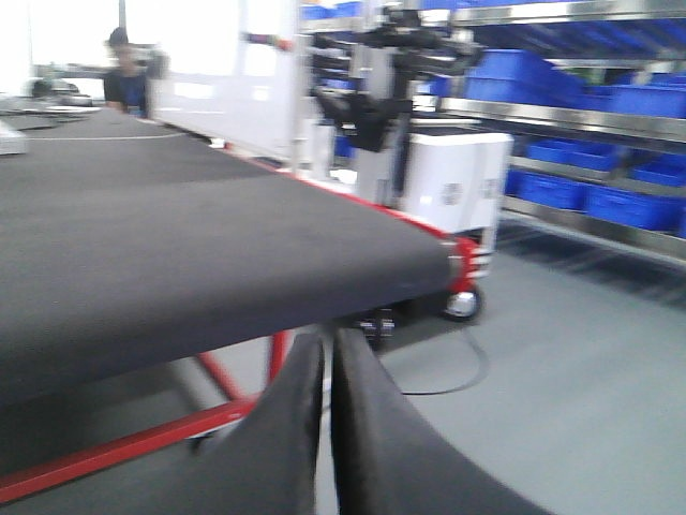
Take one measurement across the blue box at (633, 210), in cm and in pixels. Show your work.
Actual span ≈ 16.8 cm
Edge pixels: (631, 225), (636, 193)
Span in the image = sqrt((636 - 631)^2 + (225 - 193)^2) = 32 px
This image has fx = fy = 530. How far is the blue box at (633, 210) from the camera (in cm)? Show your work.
Depth = focal length * actual span / span in the image = 530 * 16.8 / 32 = 278.2 cm
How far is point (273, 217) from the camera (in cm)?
96.2
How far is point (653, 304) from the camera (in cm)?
271.1
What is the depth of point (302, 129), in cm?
137.9
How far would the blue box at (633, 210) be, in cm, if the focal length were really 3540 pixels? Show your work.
Depth = focal length * actual span / span in the image = 3540 * 16.8 / 32 = 1858.5 cm
